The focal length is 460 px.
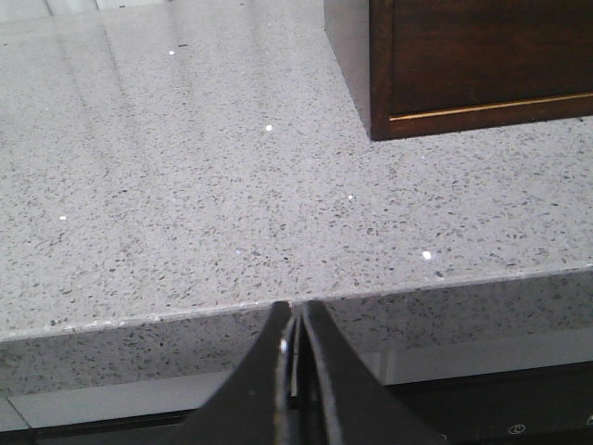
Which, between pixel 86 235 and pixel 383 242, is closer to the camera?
pixel 383 242

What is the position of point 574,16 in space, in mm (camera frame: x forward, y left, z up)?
(243, -146, 99)

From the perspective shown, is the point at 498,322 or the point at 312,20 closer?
the point at 498,322

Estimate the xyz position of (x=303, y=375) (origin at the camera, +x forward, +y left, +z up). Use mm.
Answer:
(96, -1, -36)

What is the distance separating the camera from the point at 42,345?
7.52 inches

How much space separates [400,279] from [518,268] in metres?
0.05

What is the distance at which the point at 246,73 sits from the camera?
0.41 metres

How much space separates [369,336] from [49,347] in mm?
134

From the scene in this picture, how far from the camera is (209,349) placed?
197 mm

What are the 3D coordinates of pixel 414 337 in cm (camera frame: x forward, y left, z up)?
(19.7, -5.1, -5.7)

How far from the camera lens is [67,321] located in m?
0.19

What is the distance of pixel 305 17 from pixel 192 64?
17.4 cm

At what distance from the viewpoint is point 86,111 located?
15.02 inches

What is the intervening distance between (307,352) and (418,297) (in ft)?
0.34

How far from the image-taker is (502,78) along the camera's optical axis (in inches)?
10.28

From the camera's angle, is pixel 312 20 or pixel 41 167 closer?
pixel 41 167

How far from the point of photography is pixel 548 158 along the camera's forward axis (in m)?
0.24

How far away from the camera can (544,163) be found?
240 millimetres

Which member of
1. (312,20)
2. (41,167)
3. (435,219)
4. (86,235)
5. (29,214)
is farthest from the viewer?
(312,20)

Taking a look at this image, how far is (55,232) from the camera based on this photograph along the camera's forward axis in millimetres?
245

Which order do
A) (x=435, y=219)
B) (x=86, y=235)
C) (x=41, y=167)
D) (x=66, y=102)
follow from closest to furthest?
(x=435, y=219)
(x=86, y=235)
(x=41, y=167)
(x=66, y=102)

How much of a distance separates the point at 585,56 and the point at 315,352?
256 mm

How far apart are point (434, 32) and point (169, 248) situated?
177 millimetres
